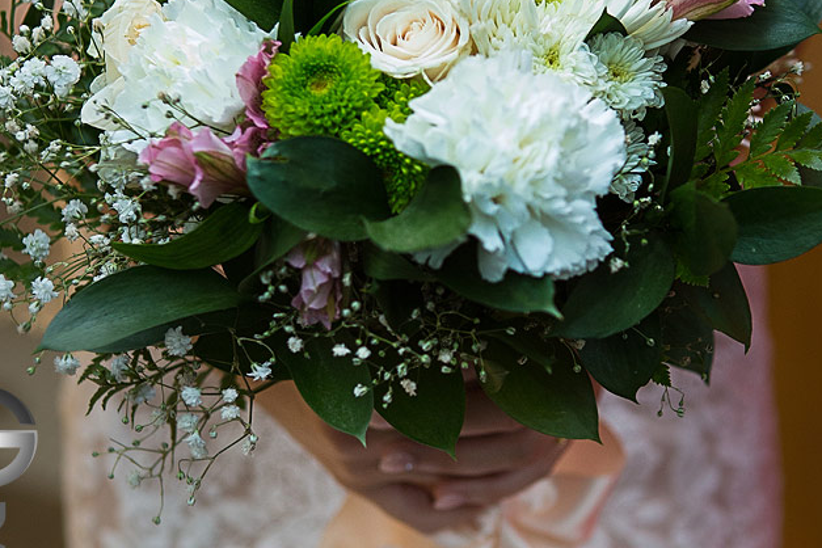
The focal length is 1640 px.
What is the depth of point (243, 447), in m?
0.835
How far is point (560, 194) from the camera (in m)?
0.488
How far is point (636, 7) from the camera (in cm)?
52.4
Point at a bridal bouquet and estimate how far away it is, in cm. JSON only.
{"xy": [392, 100], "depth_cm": 50.9}
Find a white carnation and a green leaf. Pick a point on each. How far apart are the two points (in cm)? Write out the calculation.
White carnation: at (519, 161), depth ~ 48.4 cm
Green leaf: at (134, 307), depth ~ 53.0 cm
Offset across the image ~ 13.0 cm
Depth offset = 53.0 - 48.4 = 4.6 cm
Total distance = sqrt(offset across the image**2 + depth offset**2) = sqrt(13.0**2 + 4.6**2) = 13.8 cm
